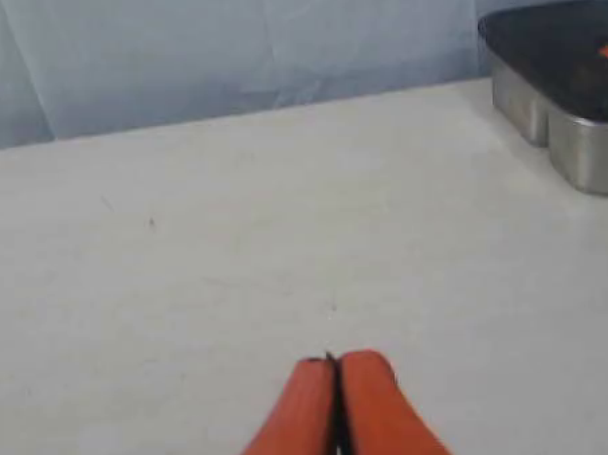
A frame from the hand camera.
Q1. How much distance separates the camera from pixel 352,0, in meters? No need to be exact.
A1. 0.67 m

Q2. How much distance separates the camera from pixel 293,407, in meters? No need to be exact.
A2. 0.10 m

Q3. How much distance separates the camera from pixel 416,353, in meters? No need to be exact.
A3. 0.39 m

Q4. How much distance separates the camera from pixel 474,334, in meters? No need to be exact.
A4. 0.40 m

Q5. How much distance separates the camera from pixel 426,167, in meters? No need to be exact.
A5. 0.58 m

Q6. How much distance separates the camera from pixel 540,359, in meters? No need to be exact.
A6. 0.38 m

